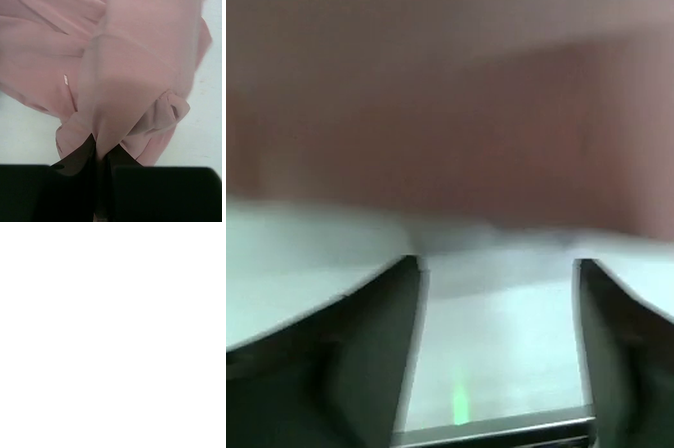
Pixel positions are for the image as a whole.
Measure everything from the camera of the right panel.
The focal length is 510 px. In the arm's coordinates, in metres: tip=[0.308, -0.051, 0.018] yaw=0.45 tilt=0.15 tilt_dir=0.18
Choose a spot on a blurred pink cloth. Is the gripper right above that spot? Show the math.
Blurred pink cloth: pixel (628, 90)
Going straight down, the gripper lands at: (493, 245)
Offset right in the image ≈ 0.031 m
Offset up in the image ≈ 0.058 m
Image right, in the arm's axes = (cos(yaw), sin(yaw)) = (cos(0.45), sin(0.45)) = (0.900, 0.435)
Image up, in the arm's axes = (-sin(yaw), cos(yaw)) = (-0.435, 0.900)
Move = offset right × image right + offset up × image up = 0.031 × (0.900, 0.435) + 0.058 × (-0.435, 0.900) = (0.003, 0.066) m
New position = tip + move = (0.308, -0.051) + (0.003, 0.066) = (0.311, 0.015) m
Distance to move = √(0.003² + 0.066²) = 0.066 m
Lined up (within 0.02 m)? 0.066 ≥ 0.02, so no
